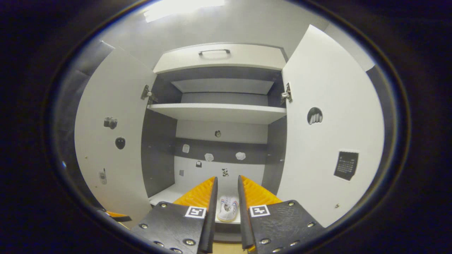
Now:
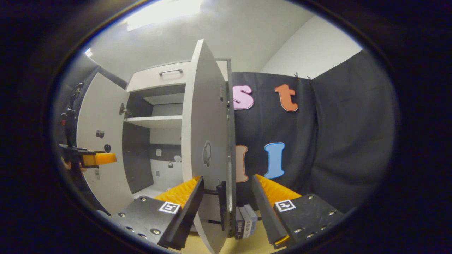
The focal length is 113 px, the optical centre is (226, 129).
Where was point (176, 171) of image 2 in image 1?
[204, 171]
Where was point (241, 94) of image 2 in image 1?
hidden
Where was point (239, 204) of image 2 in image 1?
hidden
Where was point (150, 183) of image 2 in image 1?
[171, 183]
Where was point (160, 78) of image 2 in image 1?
[199, 58]
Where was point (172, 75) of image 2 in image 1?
[216, 54]
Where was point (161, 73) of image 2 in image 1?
[201, 52]
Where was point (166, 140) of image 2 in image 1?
[195, 134]
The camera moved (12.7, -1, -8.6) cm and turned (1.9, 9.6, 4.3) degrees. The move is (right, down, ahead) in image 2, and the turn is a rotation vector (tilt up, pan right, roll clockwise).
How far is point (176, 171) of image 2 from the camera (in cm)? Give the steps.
Same point in image 1: (204, 171)
Lens distortion: too large to triangulate
Estimated depth: about 60.1 cm
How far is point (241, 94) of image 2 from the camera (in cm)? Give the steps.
Same point in image 1: hidden, so can't triangulate
Estimated depth: about 77.9 cm
